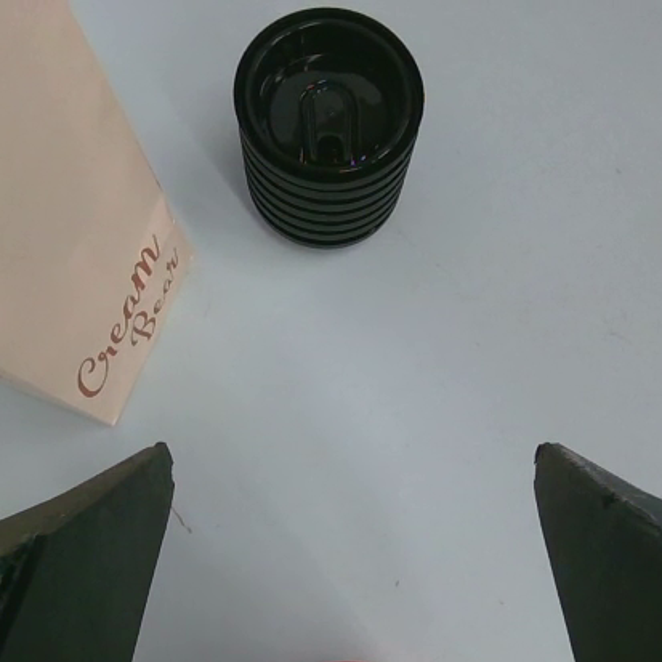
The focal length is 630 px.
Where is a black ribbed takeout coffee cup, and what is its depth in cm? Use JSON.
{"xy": [329, 87], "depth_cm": 31.3}
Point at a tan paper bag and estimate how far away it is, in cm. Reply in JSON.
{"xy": [12, 244], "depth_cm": 21.1}
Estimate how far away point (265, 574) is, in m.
0.332
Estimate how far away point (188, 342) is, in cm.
35.7
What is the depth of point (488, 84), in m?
0.398
